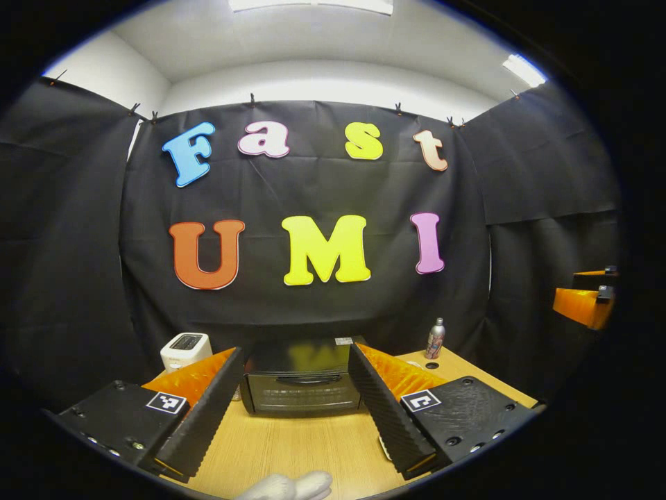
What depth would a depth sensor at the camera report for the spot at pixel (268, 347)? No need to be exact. Approximately 20 in.
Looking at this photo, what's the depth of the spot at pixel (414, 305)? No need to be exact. Approximately 33 in.
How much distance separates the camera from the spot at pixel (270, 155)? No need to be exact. Approximately 31 in.
